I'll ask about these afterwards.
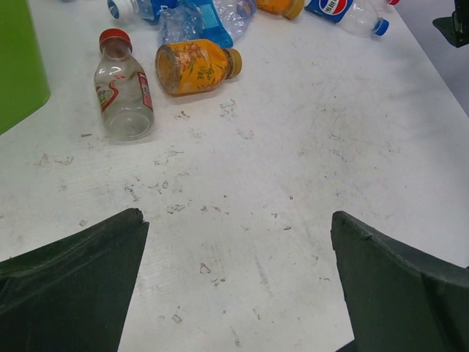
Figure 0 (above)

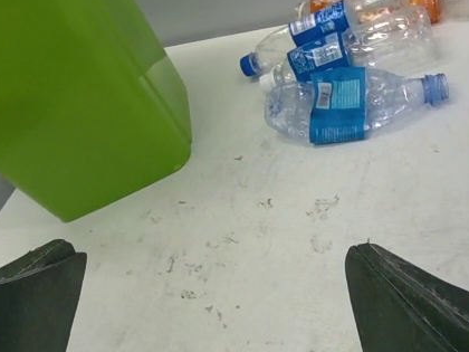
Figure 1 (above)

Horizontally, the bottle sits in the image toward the right.
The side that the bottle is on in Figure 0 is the left.
